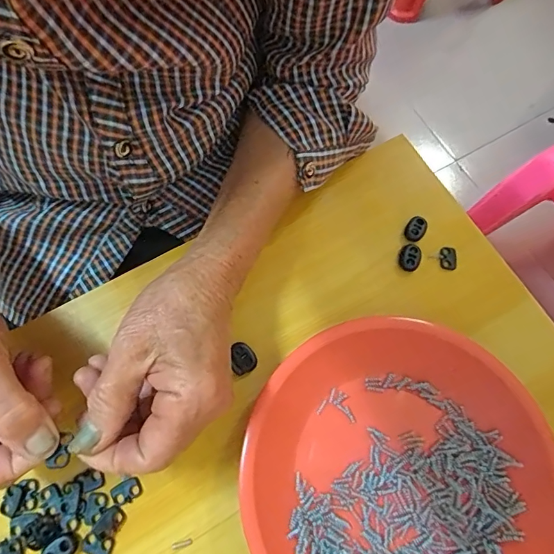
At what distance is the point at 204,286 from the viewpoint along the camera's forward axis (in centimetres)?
24.4

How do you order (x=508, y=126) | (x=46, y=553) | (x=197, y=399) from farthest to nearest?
(x=508, y=126), (x=46, y=553), (x=197, y=399)

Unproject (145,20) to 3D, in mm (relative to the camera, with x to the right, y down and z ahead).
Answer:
(-66, -129, 211)

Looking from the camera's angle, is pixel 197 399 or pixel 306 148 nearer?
pixel 197 399

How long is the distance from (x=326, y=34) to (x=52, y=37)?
176mm

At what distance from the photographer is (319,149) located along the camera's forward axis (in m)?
0.31

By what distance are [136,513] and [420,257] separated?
0.864ft

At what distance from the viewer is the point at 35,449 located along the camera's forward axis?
0.715ft

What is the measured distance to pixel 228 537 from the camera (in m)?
0.27

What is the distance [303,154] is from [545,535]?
280 mm

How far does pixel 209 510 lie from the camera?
27.6cm

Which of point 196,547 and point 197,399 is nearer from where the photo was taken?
point 197,399

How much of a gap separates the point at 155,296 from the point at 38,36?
13.2cm

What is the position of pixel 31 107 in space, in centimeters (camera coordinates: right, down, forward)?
(-15.5, -10.7, 26.3)

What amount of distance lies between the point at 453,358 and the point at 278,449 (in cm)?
13.3

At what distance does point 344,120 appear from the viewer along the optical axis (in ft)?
1.05

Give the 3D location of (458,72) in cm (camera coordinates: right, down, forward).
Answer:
(52.3, -59.4, 125.6)

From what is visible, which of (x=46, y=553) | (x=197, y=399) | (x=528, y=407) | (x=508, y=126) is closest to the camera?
(x=197, y=399)

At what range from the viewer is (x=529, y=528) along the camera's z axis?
0.27m

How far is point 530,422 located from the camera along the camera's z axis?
0.28 meters

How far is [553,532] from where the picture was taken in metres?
0.27

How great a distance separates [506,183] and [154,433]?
0.65 m
